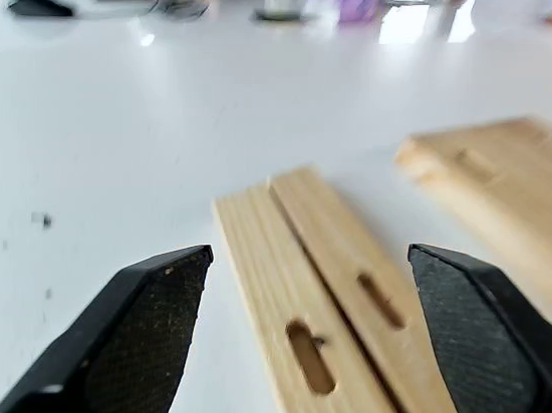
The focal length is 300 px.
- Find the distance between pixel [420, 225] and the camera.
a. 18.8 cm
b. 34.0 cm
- a.
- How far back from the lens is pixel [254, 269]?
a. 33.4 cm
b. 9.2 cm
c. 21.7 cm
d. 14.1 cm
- d.
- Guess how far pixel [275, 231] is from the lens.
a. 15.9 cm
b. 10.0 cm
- a.
